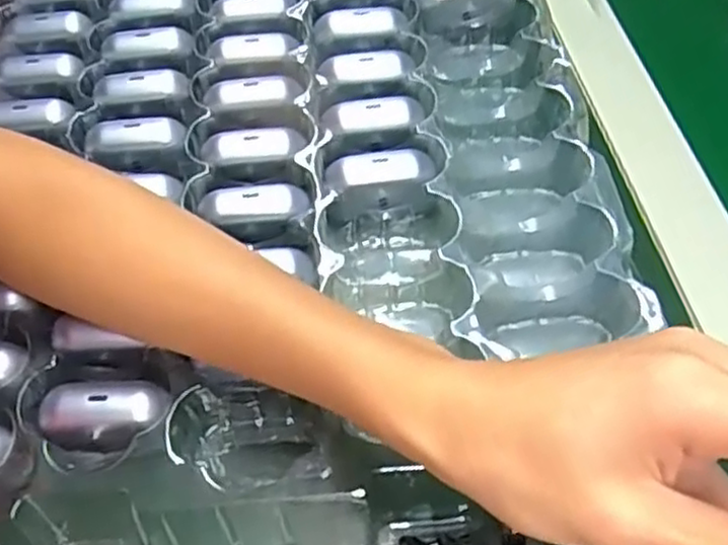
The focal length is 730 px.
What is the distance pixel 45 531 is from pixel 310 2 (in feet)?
1.075

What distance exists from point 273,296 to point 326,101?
0.169 metres

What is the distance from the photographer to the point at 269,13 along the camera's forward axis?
0.449 metres

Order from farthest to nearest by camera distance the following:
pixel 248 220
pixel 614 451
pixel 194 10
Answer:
pixel 194 10
pixel 248 220
pixel 614 451

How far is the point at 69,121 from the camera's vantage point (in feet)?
1.313

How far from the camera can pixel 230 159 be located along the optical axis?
0.392 metres

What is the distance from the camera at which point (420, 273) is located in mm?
379

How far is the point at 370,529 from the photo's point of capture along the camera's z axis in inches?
12.42

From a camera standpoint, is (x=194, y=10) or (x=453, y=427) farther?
(x=194, y=10)

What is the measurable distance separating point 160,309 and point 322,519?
0.113m

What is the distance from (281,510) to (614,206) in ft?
0.676

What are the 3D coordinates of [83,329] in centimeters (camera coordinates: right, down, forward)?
(-12.9, 2.6, 33.1)

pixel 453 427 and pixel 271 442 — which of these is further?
pixel 271 442

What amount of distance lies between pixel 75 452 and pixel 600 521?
8.46 inches

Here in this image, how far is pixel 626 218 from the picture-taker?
351 millimetres

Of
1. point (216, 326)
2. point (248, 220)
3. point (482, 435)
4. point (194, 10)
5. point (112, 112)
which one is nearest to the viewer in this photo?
point (482, 435)

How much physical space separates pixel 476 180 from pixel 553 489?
8.53 inches

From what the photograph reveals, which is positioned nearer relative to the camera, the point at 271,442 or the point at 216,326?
the point at 216,326

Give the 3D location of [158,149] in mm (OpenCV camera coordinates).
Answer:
(-115, -69, 399)

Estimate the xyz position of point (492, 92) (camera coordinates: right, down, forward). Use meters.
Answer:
(0.077, -0.109, 0.444)

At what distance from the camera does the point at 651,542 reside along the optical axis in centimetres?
21.7

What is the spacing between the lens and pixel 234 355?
11.33 inches

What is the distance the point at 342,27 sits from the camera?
1.457ft
